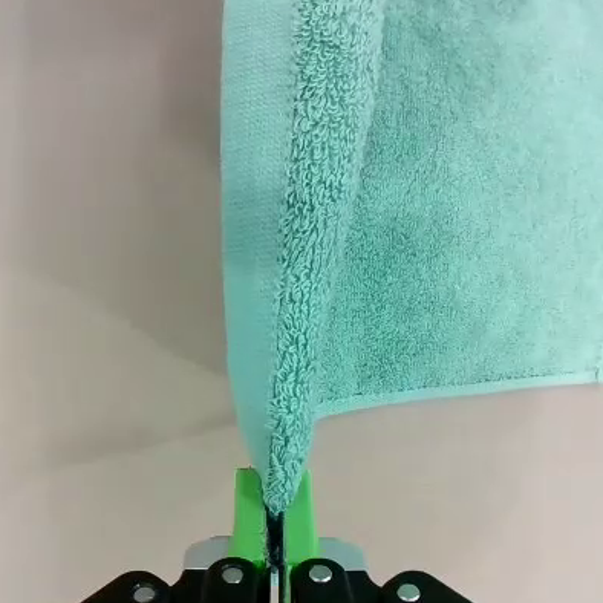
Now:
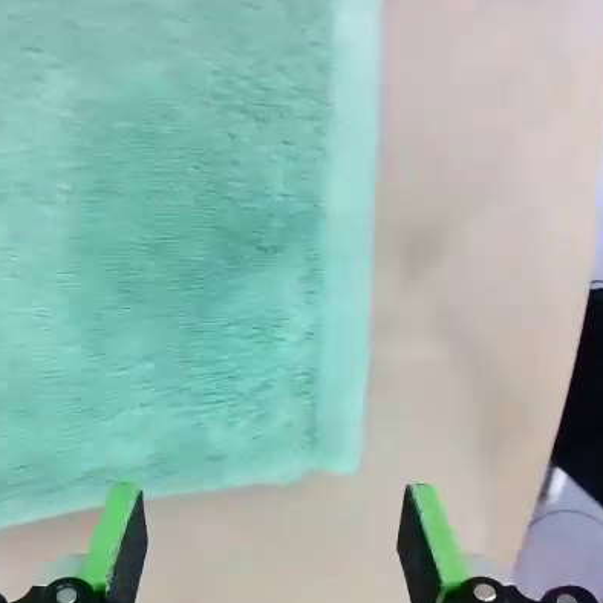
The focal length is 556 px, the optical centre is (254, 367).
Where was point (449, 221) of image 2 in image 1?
out of view
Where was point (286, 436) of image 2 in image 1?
out of view
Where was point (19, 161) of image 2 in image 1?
[521, 165]
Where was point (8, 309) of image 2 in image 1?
[503, 257]
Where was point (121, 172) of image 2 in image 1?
[566, 180]
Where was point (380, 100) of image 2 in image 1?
out of view
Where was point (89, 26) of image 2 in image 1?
[554, 89]
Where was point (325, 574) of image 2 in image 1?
out of view
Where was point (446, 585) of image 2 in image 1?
on the gripper
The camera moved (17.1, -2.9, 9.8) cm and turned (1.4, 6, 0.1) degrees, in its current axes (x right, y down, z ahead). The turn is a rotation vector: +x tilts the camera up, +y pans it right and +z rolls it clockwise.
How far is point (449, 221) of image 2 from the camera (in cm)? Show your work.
Same point in image 1: out of view, so can't triangulate
Depth by eye ≈ 20.2 cm
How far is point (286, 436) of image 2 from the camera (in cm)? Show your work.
Same point in image 1: out of view, so can't triangulate
Depth by eye ≈ 21.1 cm
